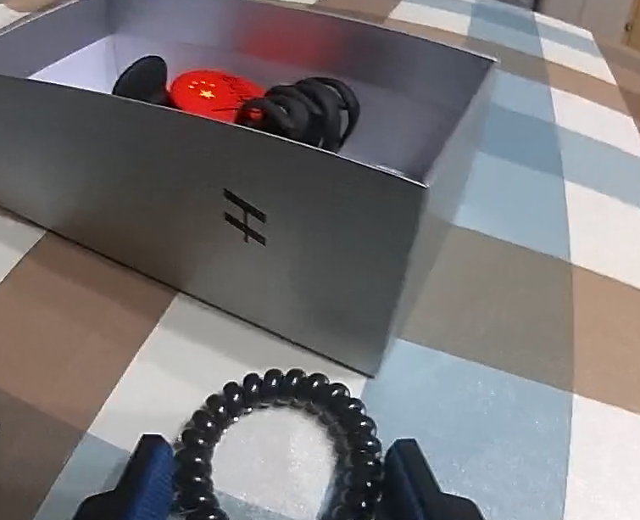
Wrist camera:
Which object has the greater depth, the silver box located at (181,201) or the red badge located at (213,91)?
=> the red badge
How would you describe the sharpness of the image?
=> The image is somewhat soft, with fine details slightly blurred.
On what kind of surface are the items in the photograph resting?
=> A table with a checked covering.
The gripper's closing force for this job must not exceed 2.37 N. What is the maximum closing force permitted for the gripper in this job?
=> The maximum permitted closing force is 2.37 N.
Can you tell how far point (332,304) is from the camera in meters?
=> 0.131 m
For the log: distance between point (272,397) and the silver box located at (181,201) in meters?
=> 0.056 m
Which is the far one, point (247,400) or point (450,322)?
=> point (450,322)
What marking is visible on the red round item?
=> The red round item bears yellow stars.
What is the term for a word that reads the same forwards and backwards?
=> Such a word is called a palindrome.
